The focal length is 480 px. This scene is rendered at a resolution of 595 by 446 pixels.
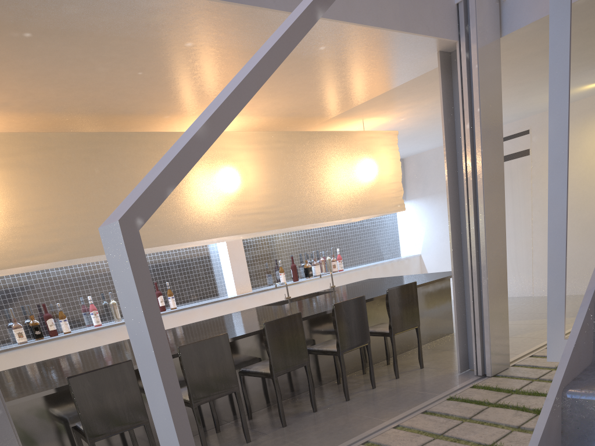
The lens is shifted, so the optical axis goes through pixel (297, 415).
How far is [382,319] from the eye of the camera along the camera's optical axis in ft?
8.33

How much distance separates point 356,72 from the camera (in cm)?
180

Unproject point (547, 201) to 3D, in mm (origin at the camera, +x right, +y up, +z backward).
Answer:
(1766, 1511, -3384)

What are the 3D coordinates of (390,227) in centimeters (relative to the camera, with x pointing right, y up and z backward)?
(85, 171, -435)

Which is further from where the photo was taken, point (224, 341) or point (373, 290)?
point (373, 290)

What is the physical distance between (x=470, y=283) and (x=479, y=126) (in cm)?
55

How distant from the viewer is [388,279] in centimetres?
301

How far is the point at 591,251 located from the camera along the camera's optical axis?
3.28 metres

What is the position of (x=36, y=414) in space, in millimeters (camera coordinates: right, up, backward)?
(-867, 3, -1590)

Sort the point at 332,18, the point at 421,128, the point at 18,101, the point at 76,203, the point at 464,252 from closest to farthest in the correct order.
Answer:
1. the point at 332,18
2. the point at 18,101
3. the point at 76,203
4. the point at 464,252
5. the point at 421,128

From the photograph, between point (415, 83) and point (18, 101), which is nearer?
point (18, 101)

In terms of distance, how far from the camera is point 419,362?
2316 mm

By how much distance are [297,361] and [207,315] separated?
57.8 inches

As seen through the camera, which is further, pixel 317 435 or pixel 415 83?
pixel 415 83

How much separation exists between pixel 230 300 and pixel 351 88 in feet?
5.03

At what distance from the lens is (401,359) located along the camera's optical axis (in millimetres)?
2564

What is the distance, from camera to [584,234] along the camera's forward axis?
3272 millimetres

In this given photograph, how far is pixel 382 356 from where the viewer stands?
2.58m

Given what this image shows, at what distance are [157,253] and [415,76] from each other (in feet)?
5.94

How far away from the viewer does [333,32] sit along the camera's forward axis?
143cm

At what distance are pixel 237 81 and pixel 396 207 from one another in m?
2.76

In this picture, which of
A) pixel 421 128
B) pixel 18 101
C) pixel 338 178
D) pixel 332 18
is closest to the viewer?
pixel 332 18

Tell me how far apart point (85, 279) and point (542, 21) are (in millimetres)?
2484
